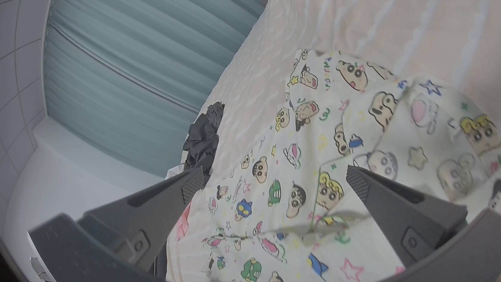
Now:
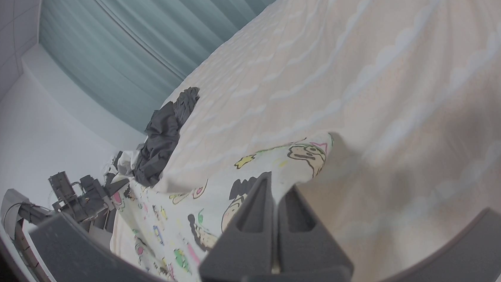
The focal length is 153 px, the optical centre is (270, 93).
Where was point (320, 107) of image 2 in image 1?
[309, 44]
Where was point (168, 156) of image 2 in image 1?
[214, 151]
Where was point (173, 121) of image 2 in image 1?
[209, 127]
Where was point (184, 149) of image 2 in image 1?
[228, 135]
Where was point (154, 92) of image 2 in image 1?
[173, 133]
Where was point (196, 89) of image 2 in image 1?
[219, 102]
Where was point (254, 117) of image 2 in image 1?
[276, 75]
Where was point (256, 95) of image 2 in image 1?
[271, 67]
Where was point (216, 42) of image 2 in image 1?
[219, 70]
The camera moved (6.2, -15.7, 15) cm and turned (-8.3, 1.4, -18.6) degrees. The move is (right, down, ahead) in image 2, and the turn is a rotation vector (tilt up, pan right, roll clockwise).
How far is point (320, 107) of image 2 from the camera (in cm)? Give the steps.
Match in image 1: (309, 44)
Lens distortion: small
With the camera's turn undone = (309, 44) rotated by (8.3, -1.4, 18.6) degrees = (325, 35)
Parallax in y = 35 - 107 = -72 px
Pixels from centre = 35 - 93 = -58 px
Depth = (focal length · move down - pixels from centre · move ahead) / parallax = (153 · (-15.7) - (-58) · 15) / (-72) = (-2402.1 - (-870)) / (-72) = -1532.1 / (-72) = 21.3 cm
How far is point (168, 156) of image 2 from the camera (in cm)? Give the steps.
Match in image 1: (214, 151)
Lens distortion: too large to triangulate
Depth by eye ≈ 46.6 cm
